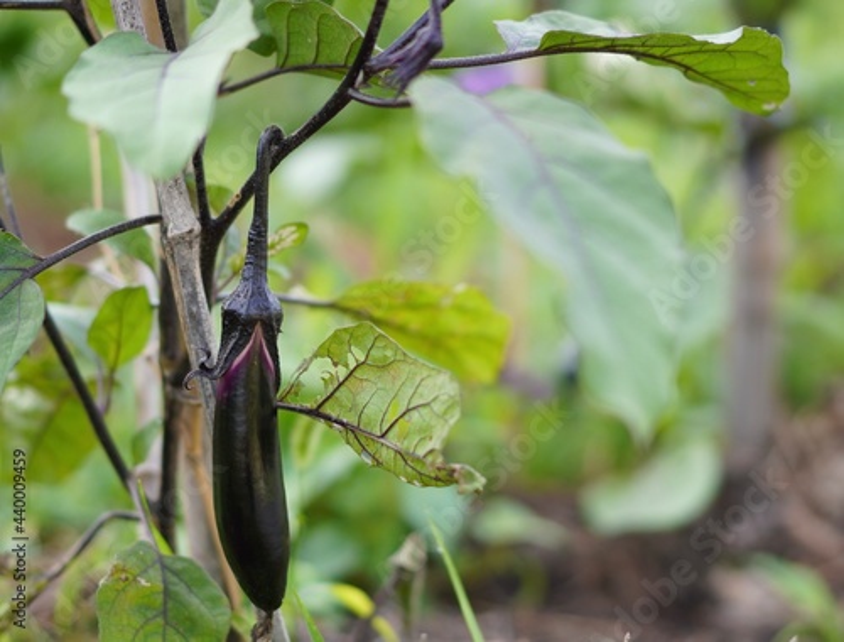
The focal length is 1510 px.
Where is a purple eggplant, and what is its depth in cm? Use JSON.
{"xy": [250, 418], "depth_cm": 67.6}
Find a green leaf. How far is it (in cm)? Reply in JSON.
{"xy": [574, 227], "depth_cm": 56.0}
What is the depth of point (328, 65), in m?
0.730
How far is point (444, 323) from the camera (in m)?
0.956
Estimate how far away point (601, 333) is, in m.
0.534
